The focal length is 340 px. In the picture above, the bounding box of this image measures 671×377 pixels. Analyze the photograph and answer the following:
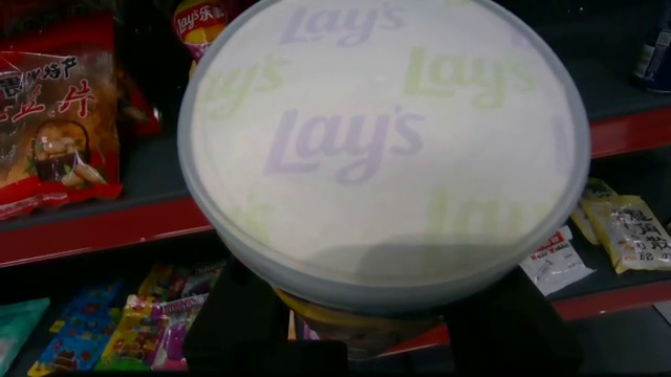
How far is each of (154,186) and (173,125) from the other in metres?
0.154

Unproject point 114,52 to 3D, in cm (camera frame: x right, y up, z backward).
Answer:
(-30.2, 19.4, -46.4)

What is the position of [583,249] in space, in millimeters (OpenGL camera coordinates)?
(516, -115, -708)

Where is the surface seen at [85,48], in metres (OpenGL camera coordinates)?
(-0.324, 0.189, -0.439)

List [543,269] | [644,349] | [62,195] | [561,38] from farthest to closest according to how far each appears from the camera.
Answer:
[644,349]
[543,269]
[561,38]
[62,195]

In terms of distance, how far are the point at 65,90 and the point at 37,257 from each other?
202mm

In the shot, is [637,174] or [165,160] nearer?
[165,160]

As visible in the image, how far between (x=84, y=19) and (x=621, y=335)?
1.390 m

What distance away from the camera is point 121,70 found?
498mm

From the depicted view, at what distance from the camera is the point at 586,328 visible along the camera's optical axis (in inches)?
37.90

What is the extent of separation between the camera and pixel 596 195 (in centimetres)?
78.4

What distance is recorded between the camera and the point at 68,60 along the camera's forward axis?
430 mm

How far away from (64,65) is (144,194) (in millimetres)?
212

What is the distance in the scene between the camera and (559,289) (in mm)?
650

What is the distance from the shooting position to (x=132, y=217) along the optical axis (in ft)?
1.227

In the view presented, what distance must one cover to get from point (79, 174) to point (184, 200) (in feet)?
0.440

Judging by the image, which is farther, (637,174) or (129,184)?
(637,174)

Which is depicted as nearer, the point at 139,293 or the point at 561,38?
the point at 561,38

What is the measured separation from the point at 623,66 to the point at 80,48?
2.271 feet

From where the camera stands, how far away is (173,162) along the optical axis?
42.7 centimetres

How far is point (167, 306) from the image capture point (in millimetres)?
716

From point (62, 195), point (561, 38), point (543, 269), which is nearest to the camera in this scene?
point (62, 195)

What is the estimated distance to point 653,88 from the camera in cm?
37.7
